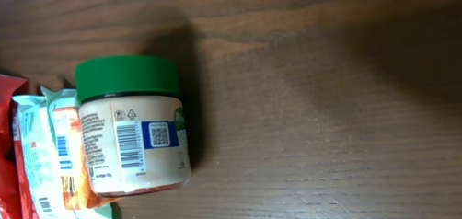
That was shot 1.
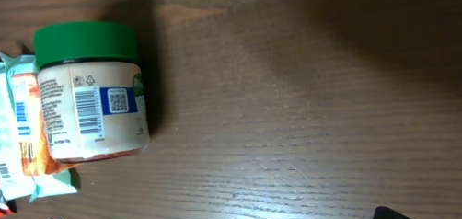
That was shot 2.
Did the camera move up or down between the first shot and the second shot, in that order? down
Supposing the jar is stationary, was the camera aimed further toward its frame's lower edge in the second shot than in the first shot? yes
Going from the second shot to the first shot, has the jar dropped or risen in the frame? dropped
